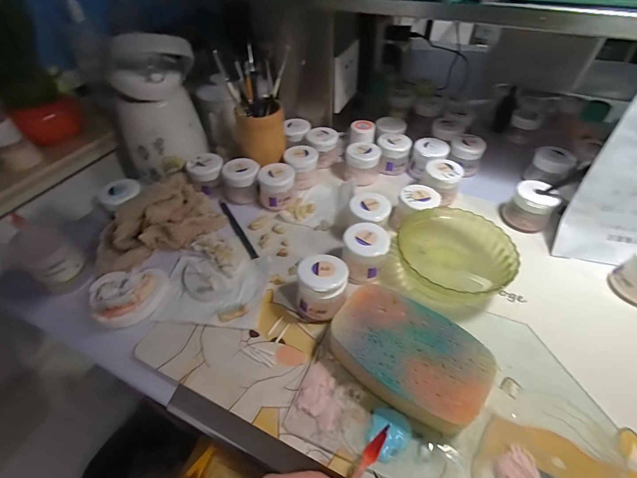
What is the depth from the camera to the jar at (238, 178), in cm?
47.8
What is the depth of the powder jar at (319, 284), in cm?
34.1
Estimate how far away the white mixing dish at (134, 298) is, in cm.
35.9
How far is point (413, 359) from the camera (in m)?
0.281
